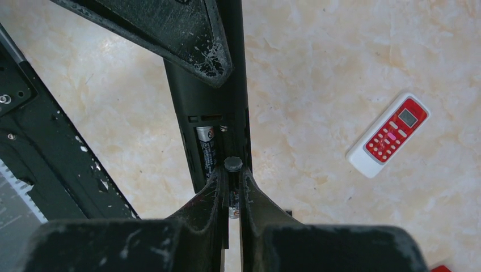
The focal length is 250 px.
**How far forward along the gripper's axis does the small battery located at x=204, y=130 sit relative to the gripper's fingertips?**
0.008 m

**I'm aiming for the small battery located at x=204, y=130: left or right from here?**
Left

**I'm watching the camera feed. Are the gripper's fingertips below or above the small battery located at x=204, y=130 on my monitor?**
Below

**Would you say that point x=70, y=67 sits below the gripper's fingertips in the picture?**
No

